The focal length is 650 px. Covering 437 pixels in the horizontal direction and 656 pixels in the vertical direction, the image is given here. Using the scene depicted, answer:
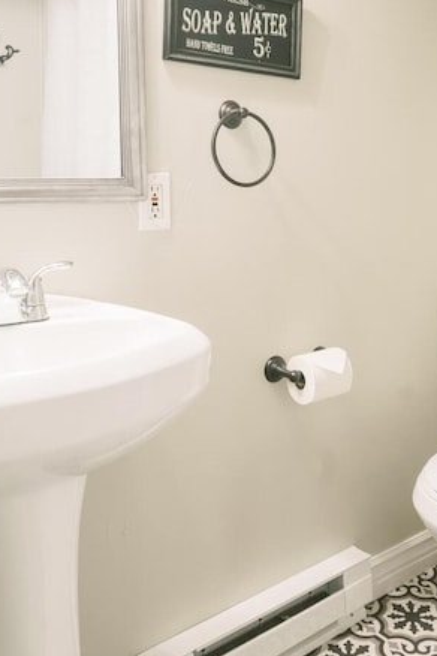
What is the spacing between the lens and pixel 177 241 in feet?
4.82

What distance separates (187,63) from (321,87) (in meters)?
0.41

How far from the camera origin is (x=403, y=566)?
2056 millimetres

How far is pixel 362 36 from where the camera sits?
1.67 meters

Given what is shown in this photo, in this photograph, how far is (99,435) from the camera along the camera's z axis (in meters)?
0.86

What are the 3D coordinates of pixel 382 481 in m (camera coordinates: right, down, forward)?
(0.49, 0.44, 2.00)

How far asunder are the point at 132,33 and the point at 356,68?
684 mm

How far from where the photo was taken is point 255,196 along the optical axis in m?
1.57

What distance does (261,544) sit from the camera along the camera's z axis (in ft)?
5.77

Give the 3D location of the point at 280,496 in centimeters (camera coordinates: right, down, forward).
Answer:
(17, 42, 177)

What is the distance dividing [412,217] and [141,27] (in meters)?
1.00

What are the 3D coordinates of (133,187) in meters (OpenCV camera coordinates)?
(-0.17, -0.30, 1.37)

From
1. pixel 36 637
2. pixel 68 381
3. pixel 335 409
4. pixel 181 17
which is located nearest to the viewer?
pixel 68 381

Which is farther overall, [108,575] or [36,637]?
[108,575]

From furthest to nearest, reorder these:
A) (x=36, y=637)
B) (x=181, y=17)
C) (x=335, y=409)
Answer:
1. (x=335, y=409)
2. (x=181, y=17)
3. (x=36, y=637)

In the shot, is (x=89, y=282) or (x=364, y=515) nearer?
(x=89, y=282)

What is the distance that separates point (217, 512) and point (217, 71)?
1044 millimetres

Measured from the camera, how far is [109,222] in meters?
1.37

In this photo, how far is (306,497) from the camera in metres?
1.82

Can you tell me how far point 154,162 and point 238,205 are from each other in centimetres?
24

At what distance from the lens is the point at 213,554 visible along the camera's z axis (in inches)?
65.9

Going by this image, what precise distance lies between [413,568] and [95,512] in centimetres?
110

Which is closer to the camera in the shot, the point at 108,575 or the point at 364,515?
the point at 108,575
